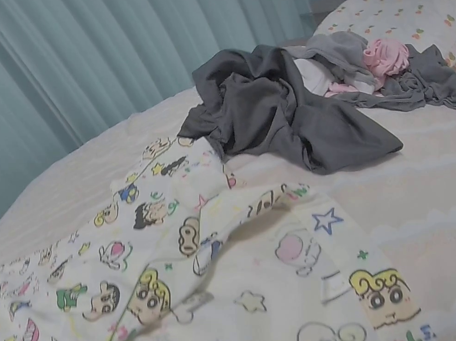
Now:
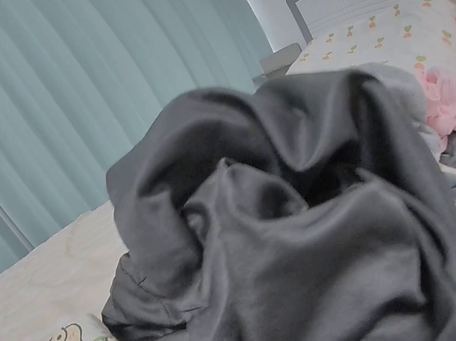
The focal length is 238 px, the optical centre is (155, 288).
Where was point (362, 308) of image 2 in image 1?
[265, 108]
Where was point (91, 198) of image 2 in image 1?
[138, 103]
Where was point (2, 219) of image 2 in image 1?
[56, 118]
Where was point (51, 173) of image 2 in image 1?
[104, 79]
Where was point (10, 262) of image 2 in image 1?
[59, 158]
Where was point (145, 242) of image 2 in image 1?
[207, 94]
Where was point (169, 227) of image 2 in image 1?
[215, 90]
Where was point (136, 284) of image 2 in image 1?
[199, 116]
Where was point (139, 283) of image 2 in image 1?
[200, 116]
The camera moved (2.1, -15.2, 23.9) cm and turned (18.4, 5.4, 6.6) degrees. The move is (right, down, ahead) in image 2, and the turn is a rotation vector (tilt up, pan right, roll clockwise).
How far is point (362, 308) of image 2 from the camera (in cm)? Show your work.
Same point in image 1: (265, 108)
Lens distortion: too large to triangulate
Estimated depth ≈ 6.2 cm
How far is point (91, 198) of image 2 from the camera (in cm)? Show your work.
Same point in image 1: (138, 103)
Lens distortion: too large to triangulate
Estimated depth ≈ 116.0 cm
